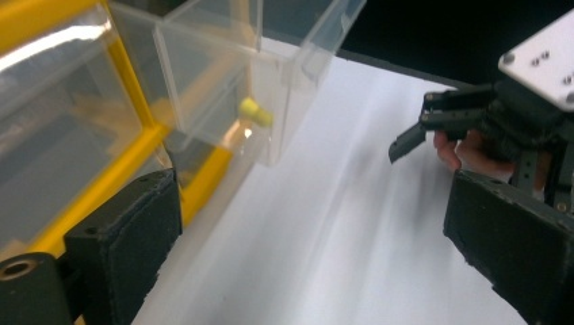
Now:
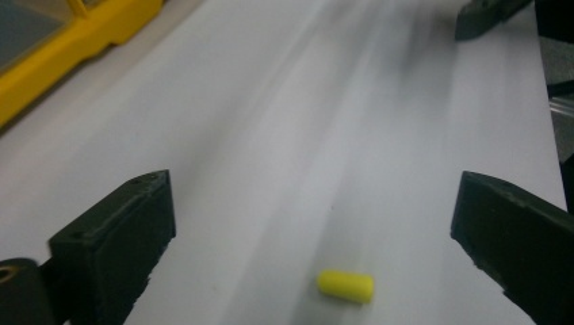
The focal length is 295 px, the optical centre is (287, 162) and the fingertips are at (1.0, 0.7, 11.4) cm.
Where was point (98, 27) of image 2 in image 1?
[192, 208]
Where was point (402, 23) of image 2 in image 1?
[413, 175]
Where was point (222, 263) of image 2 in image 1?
out of view
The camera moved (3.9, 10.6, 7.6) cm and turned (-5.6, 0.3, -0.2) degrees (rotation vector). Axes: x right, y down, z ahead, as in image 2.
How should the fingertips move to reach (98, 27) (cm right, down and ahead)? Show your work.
In image 1: (192, 208)
Lens distortion: small
Without the rotation = (192, 208) rotated by (5.6, -0.3, 0.2) degrees = (191, 179)
Disparity in y = 179 - 27 = 152 px
Pixels from centre = 179 - 162 = 17 px
Depth = (focal length * move down - pixels from centre * move ahead) / disparity = (295 * 10.6 - 17 * 7.6) / 152 = (3127 - 129.2) / 152 = 2997.8 / 152 = 19.7 cm
Right of the camera ~ -12.8 cm
Down from the camera ~ -9.1 cm
From the fingertips = (right, down, depth) - fingertips = (-12.8, -9.1, 19.7) - (1.0, 0.7, 11.4) = (-13.8, -9.8, 8.3) cm
Between the fingers? no
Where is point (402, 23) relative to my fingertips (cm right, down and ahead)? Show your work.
In image 1: (413, 175)
Lens distortion: small
Without the rotation = (413, 175) rotated by (5.6, -0.3, 0.2) degrees = (411, 147)
Disparity in y = 147 - 23 = 124 px
Pixels from centre = 147 - 162 = -15 px
Depth = (focal length * move down - pixels from centre * move ahead) / disparity = (295 * 10.6 - (-15) * 7.6) / 124 = (3127 - (-114)) / 124 = 3241 / 124 = 26.1 cm
Right of the camera ~ 10.3 cm
Down from the camera ~ -12.4 cm
From the fingertips = (right, down, depth) - fingertips = (10.3, -12.4, 26.1) - (1.0, 0.7, 11.4) = (9.3, -13.1, 14.7) cm
Between the fingers? no
